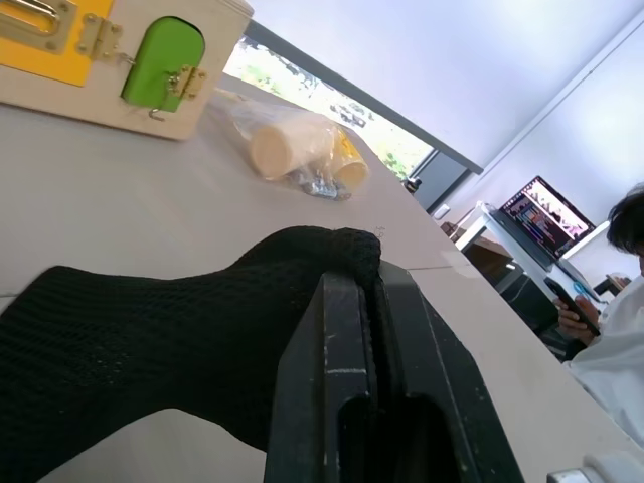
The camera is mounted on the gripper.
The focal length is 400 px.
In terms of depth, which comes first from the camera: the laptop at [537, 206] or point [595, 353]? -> Point [595, 353]
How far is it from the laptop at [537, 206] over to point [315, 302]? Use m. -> Approximately 1.427m
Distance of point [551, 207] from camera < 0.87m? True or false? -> False
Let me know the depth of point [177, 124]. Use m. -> Approximately 0.324m
